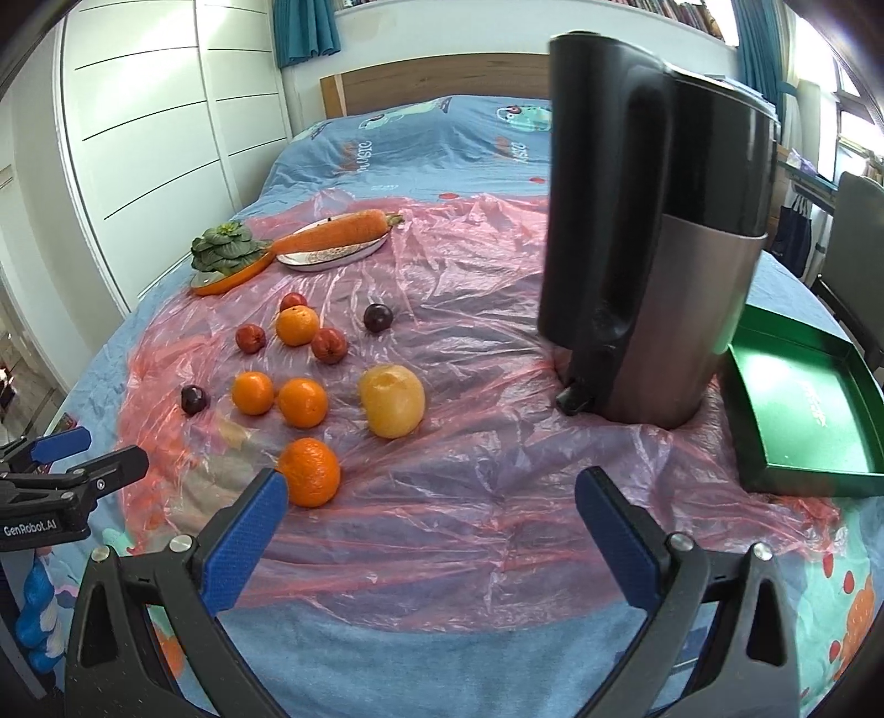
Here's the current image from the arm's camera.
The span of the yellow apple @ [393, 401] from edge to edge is 1.7 in.
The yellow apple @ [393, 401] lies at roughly 8.8 in from the camera.
